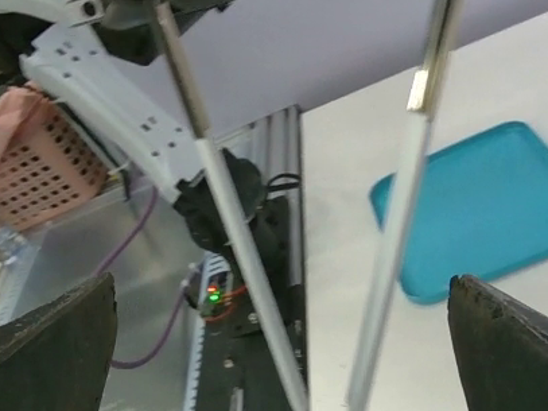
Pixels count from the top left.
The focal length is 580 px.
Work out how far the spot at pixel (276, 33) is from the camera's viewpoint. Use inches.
Its depth is about 32.6 inches.
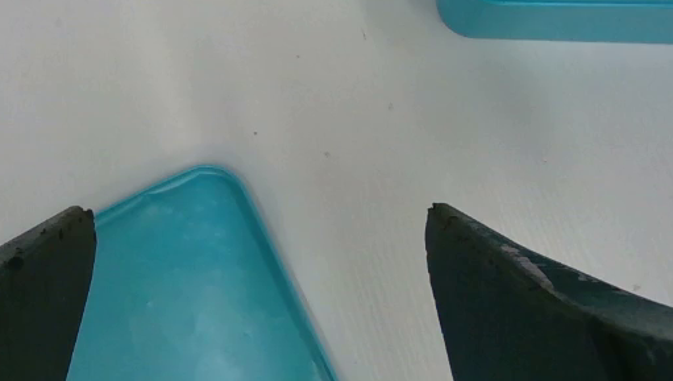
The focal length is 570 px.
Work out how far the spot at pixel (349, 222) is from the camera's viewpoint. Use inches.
Its depth is about 12.4 inches.
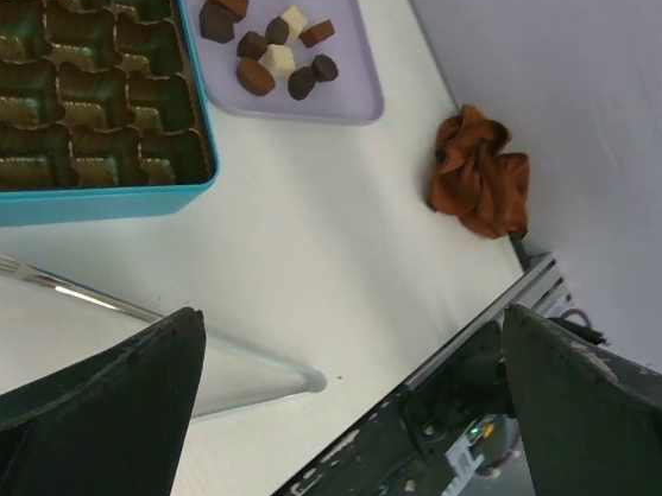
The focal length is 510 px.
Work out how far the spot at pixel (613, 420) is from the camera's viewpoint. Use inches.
Its depth is about 3.2 inches.
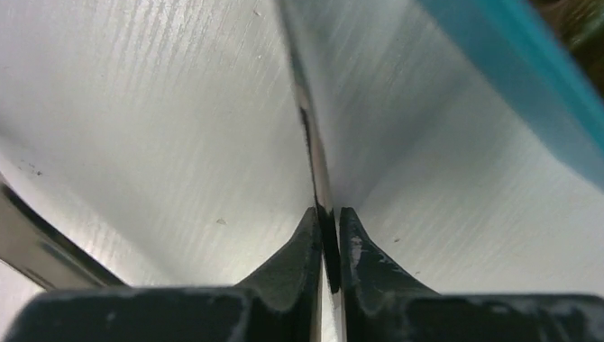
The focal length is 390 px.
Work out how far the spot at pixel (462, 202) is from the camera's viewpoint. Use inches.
Its depth is about 5.8 inches.
